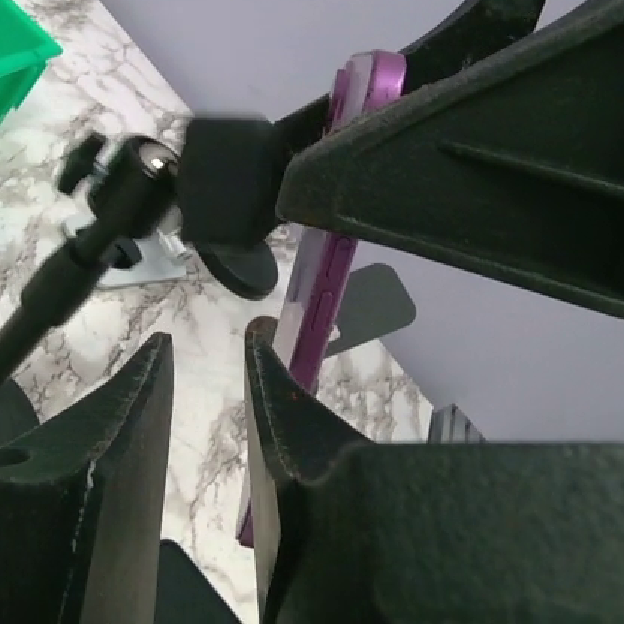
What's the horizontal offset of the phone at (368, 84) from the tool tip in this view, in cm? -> 3.6 centimetres right
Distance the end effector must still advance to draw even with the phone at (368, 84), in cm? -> 3.2 centimetres
